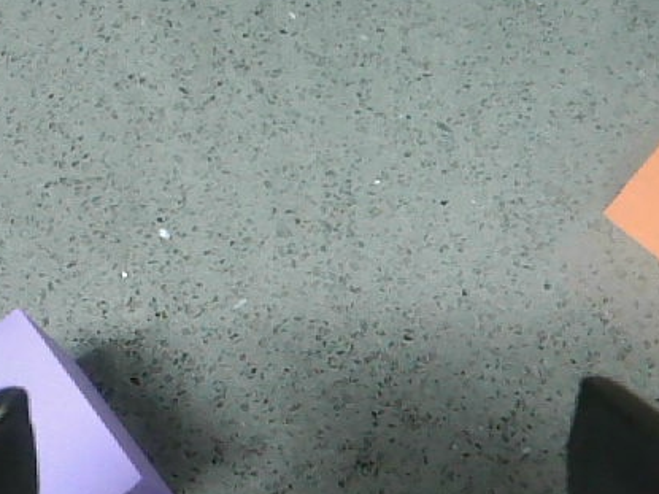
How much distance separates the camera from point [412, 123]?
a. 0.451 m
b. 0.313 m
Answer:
b
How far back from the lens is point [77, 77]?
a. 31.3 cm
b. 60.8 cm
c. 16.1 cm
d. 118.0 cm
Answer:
a
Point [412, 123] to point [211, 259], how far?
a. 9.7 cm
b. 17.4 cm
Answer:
a
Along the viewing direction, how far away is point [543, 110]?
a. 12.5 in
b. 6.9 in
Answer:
a
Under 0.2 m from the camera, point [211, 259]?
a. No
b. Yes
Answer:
a
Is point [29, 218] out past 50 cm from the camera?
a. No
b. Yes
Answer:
a
